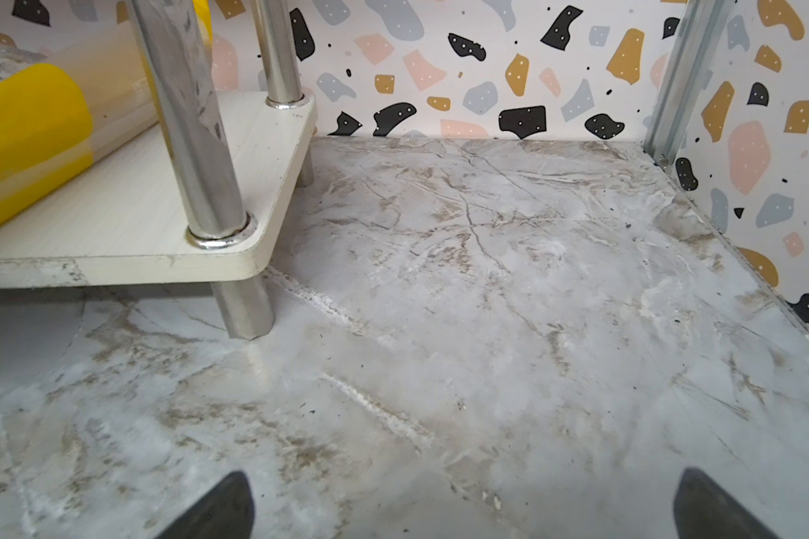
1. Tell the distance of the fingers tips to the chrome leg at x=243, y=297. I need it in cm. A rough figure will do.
17
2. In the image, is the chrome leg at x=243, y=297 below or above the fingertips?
above
